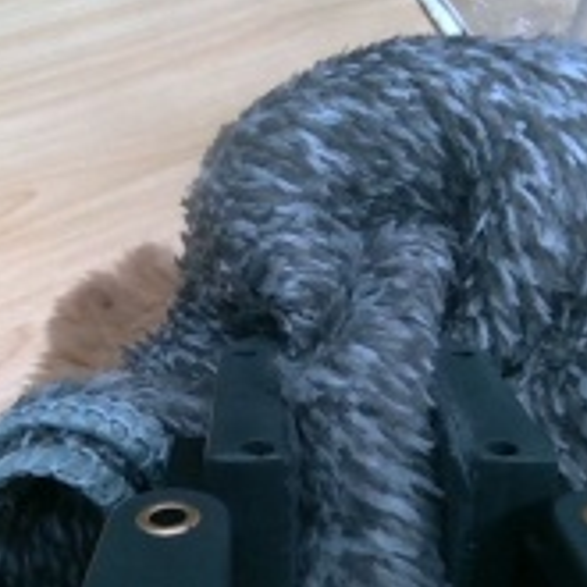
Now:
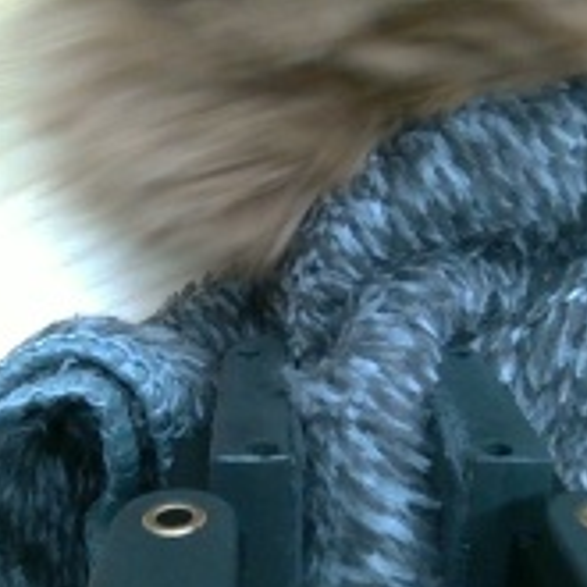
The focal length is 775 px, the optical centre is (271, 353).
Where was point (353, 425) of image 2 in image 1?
moved
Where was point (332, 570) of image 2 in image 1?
moved
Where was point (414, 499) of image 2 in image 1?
moved
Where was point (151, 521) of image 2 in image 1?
on the gripper
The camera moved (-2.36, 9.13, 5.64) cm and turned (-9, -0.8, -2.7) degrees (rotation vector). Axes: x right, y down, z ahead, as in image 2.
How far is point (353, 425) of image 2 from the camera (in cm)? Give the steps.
In image 1: it moved, so can't triangulate
Estimated depth ≈ 8.8 cm
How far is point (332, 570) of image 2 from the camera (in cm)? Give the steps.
In image 1: it moved, so can't triangulate
Estimated depth ≈ 8.2 cm
